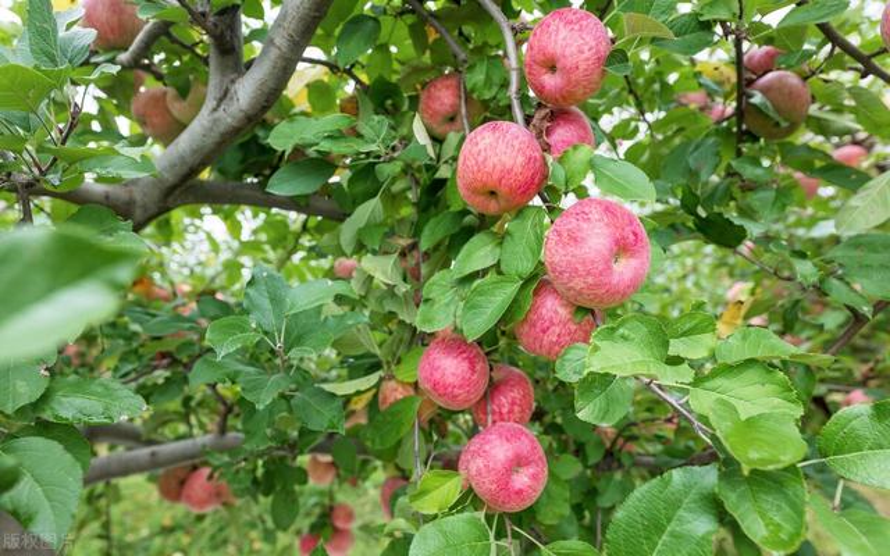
- nearer to lens (the green leaf at [764, 348] / the point at [545, 75]): the green leaf at [764, 348]
- front-most of the point at [57, 250], the ripe red apple at [597, 253]: the point at [57, 250]
- the twig at [680, 410] camera distance: 57.6 centimetres
- est. distance the twig at [680, 410] to the point at [545, 75]: 28.5 centimetres
- the point at [470, 377] depth beyond the point at [634, 334]: 15.3 centimetres
